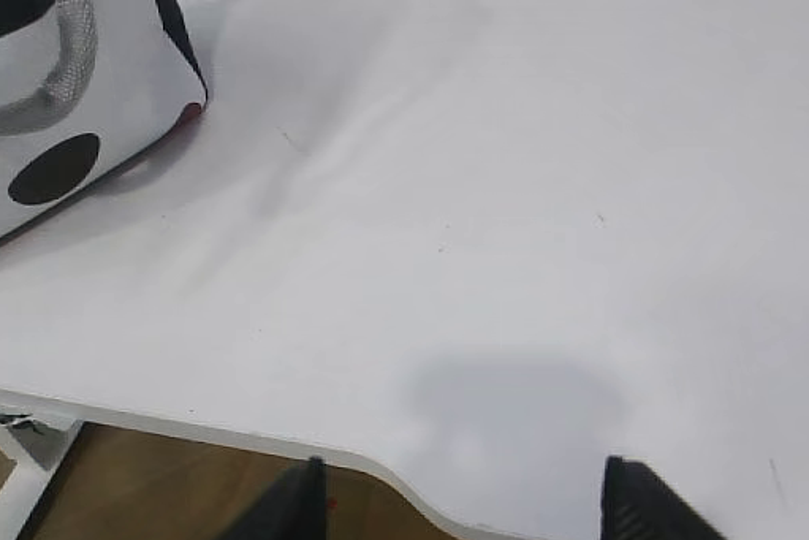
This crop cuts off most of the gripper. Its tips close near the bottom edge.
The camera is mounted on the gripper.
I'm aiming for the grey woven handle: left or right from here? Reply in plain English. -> Measured against the claw, the grey woven handle lies left.
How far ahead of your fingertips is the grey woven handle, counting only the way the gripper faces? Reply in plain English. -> The remaining forward travel before the fingers are even with the grey woven handle is 26.1 cm.
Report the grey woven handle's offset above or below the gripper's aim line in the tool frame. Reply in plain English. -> The up/down move of the end effector in its own frame that lines it up with the grey woven handle is 3.0 cm up.
